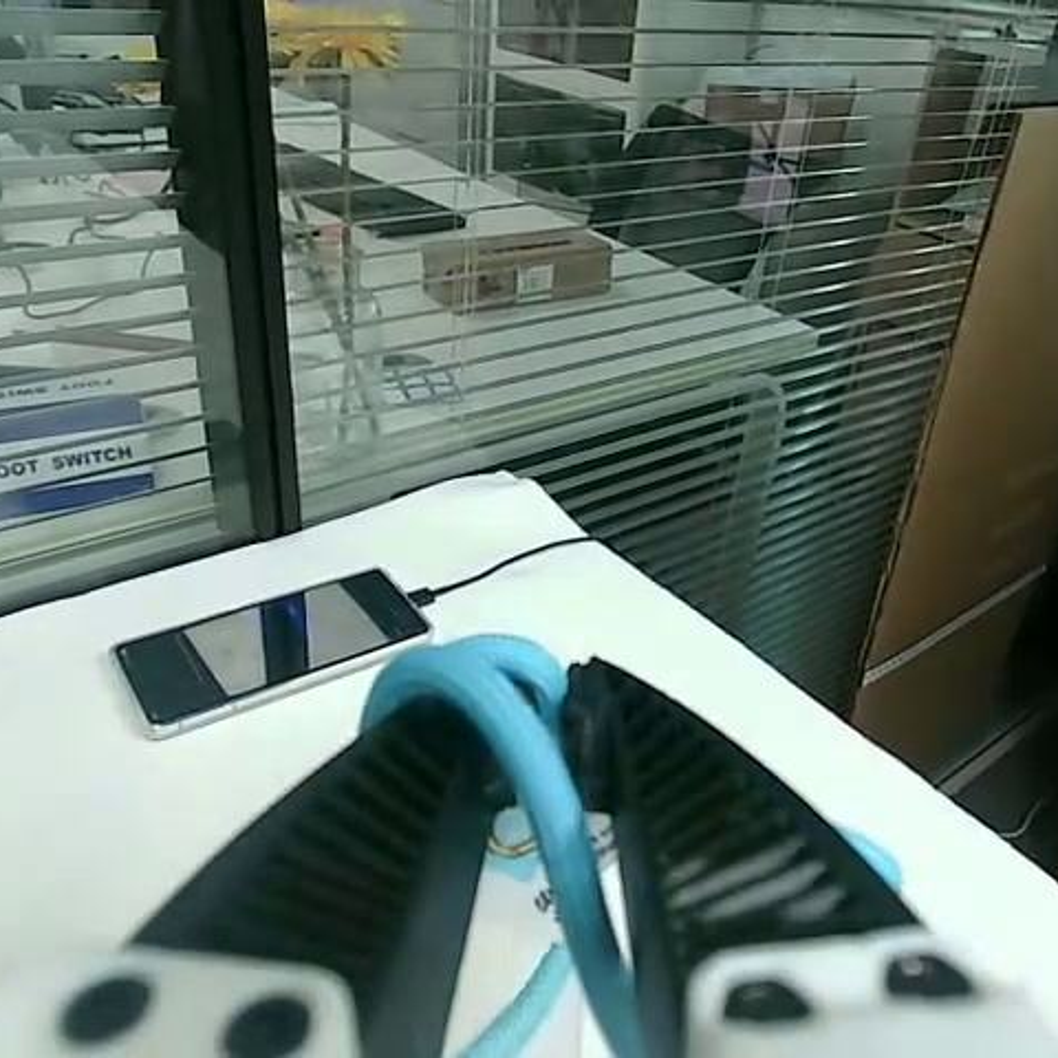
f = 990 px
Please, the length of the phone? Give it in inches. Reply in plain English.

Measured end to end, the phone is approximately 6.2 inches.

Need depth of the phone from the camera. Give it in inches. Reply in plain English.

The distance between the lens and the phone is 21.2 inches.

